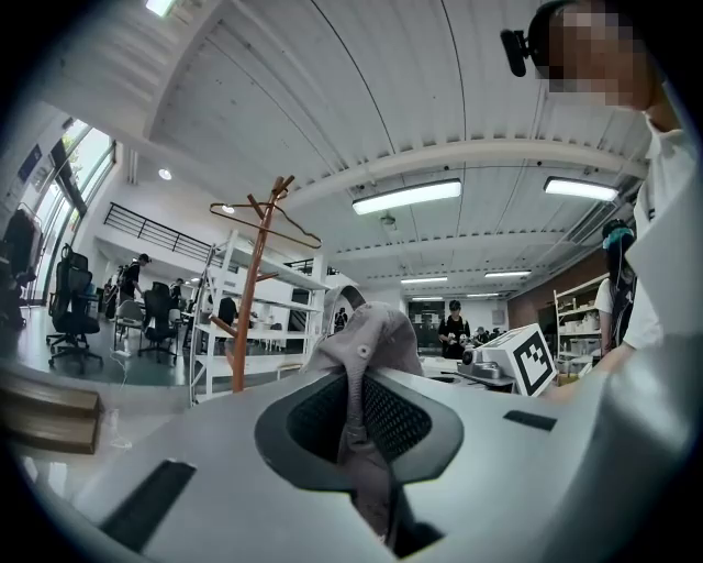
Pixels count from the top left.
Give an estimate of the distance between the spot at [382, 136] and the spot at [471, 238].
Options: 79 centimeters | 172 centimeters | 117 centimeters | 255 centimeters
255 centimeters
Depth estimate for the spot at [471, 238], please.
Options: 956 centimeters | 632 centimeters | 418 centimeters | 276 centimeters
276 centimeters
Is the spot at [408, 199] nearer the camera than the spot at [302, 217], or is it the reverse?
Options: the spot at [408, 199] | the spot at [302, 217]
the spot at [408, 199]
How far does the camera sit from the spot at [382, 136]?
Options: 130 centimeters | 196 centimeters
130 centimeters
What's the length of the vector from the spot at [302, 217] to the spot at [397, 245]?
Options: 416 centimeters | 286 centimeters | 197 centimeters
197 centimeters
